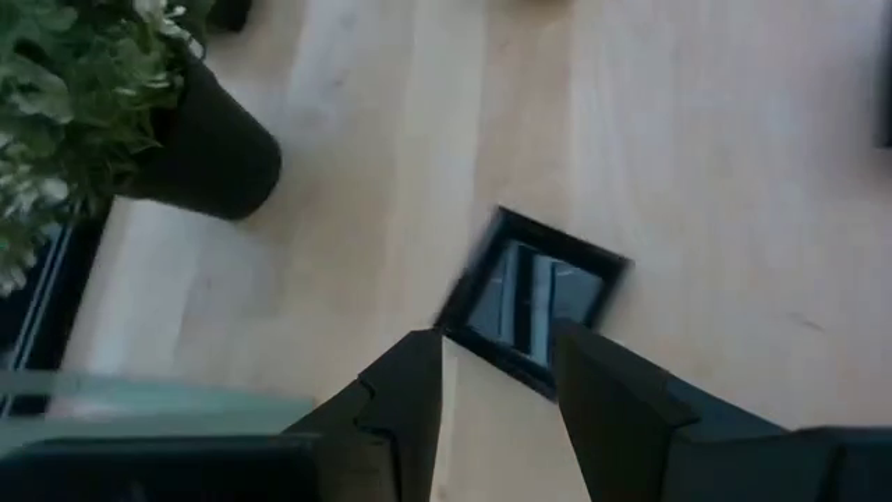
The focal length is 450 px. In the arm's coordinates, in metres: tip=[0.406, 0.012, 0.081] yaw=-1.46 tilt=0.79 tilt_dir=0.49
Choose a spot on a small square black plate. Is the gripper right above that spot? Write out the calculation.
Small square black plate: at (540, 278)
Going straight down, the gripper lands at: (549, 373)
Offset right in the picture ≈ -0.001 m
Offset up in the picture ≈ 0.039 m
Picture right, in the arm's axes = (cos(yaw), sin(yaw)) = (cos(-1.46), sin(-1.46)) = (0.111, -0.994)
Picture up, in the arm's axes = (-sin(yaw), cos(yaw)) = (0.994, 0.111)
Move = offset right * picture right + offset up * picture up = -0.001 * (0.111, -0.994) + 0.039 * (0.994, 0.111) = (0.039, 0.005) m
Goal = tip + move = (0.406, 0.012) + (0.039, 0.005) = (0.445, 0.017) m
Distance to move = sqrt(0.039^2 + 0.005^2) = 0.039 m
Lined up (within 0.02 m)? 0.039 >= 0.02, so no
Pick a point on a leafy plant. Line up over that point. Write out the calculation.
Leafy plant: at (94, 53)
Going straight down, the gripper lands at: (549, 373)
Offset right in the picture ≈ -0.129 m
Offset up in the picture ≈ 0.100 m
Picture right, in the arm's axes = (cos(yaw), sin(yaw)) = (cos(-1.46), sin(-1.46)) = (0.111, -0.994)
Picture up, in the arm's axes = (-sin(yaw), cos(yaw)) = (0.994, 0.111)
Move = offset right * picture right + offset up * picture up = -0.129 * (0.111, -0.994) + 0.100 * (0.994, 0.111) = (0.085, 0.139) m
Goal = tip + move = (0.406, 0.012) + (0.085, 0.139) = (0.491, 0.151) m
Distance to move = sqrt(0.085^2 + 0.139^2) = 0.163 m
Lined up to begin with (within 0.02 m)? 0.163 >= 0.02, so no
